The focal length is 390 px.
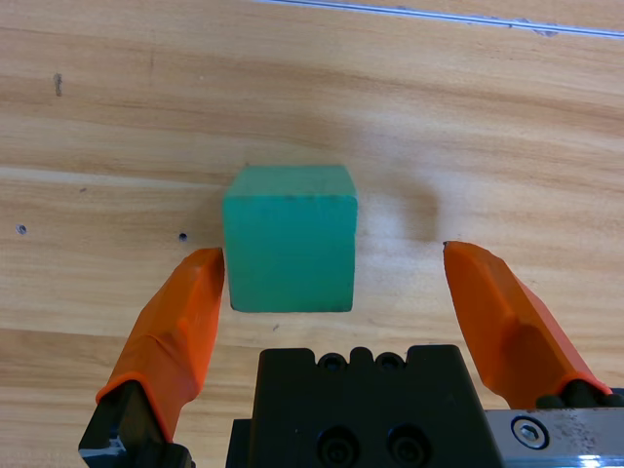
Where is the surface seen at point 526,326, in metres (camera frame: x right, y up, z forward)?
(0.052, -0.021, 0.092)

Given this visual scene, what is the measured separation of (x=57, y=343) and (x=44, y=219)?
64 millimetres

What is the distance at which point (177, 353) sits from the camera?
97 millimetres

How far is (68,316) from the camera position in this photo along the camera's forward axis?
0.175 metres

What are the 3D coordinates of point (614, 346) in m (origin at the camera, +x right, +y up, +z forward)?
(0.147, -0.053, 0.184)

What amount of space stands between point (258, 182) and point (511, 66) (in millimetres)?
99

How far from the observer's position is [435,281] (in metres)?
0.169

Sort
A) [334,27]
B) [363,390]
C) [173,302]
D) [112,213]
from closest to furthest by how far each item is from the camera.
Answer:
1. [363,390]
2. [173,302]
3. [334,27]
4. [112,213]

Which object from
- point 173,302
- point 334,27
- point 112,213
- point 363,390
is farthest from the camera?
point 112,213

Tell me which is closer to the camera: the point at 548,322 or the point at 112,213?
the point at 548,322

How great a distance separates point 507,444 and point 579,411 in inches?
0.64

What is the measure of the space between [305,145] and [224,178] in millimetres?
34

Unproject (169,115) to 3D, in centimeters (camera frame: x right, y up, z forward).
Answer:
(-5.2, 4.5, 14.1)

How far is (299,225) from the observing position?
115mm

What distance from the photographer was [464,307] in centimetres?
12.2

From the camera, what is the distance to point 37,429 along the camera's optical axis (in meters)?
0.203

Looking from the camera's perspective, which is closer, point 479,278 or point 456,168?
point 479,278

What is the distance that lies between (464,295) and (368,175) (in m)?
0.058

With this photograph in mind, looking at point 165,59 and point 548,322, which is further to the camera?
point 165,59

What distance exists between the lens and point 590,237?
16.1 cm

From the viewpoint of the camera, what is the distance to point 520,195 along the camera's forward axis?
0.504ft

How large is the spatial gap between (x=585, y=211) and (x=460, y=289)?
77 millimetres

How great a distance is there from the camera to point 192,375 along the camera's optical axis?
103mm
